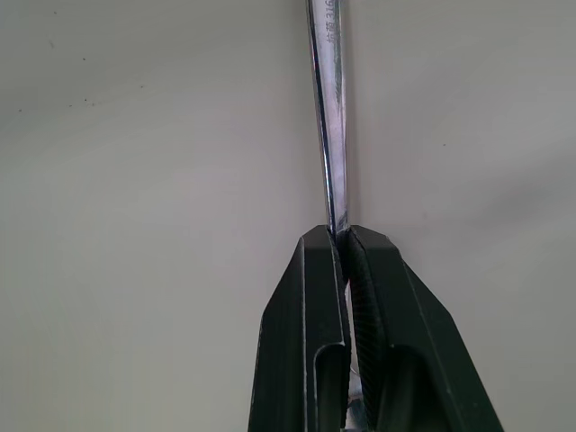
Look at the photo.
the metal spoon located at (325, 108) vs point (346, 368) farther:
The metal spoon located at (325, 108)
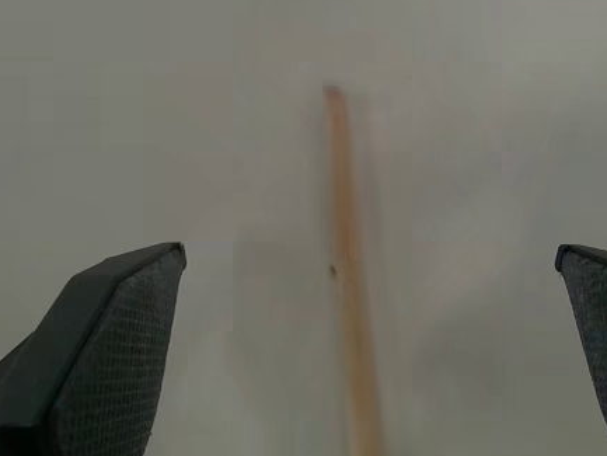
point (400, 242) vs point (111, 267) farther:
Point (400, 242)
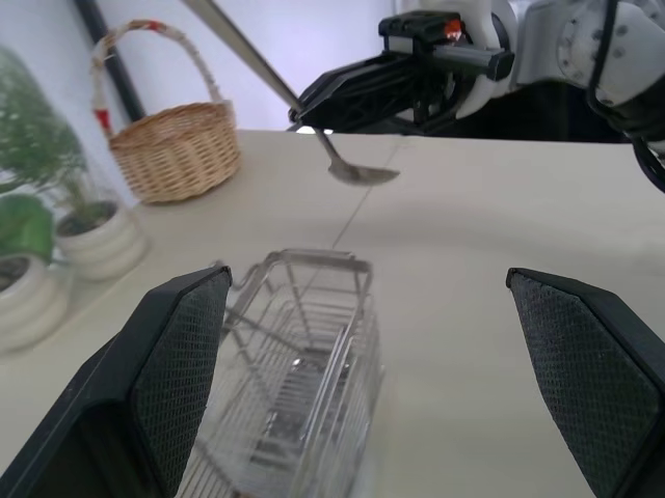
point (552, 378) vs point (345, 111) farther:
Point (345, 111)
